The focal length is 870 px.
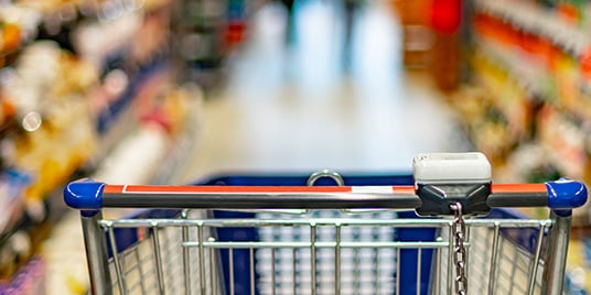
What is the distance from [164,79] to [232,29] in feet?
8.65

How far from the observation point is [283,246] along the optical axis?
164 cm

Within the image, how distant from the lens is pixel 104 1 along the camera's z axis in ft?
16.1

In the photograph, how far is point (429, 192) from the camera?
1481 millimetres

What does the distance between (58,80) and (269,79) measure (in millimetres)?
5728

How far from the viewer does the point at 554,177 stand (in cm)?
410

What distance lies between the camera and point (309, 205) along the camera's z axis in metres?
1.50

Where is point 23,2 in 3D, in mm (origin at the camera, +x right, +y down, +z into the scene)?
(-1126, -602, 3642)

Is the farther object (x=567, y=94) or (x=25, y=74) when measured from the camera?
(x=567, y=94)

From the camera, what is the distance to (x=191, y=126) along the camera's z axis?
6.64 meters

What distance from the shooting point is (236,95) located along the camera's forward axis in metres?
8.45

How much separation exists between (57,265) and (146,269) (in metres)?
0.45

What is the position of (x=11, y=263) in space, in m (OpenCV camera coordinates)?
(-1.04, 0.43, 3.24)

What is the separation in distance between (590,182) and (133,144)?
2.66 metres

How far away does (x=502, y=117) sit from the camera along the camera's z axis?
551 centimetres

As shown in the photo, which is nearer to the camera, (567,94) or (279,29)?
(567,94)

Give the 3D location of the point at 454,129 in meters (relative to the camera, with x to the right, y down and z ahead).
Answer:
(1.19, -0.14, 6.41)

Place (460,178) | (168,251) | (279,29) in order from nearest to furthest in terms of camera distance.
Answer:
(460,178)
(168,251)
(279,29)

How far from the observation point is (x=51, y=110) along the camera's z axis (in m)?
3.77

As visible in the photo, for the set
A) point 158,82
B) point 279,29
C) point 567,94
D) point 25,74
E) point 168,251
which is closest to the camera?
point 168,251

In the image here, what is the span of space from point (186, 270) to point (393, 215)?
727 mm

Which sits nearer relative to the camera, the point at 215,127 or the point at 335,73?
the point at 215,127

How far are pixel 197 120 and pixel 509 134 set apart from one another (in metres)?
2.84
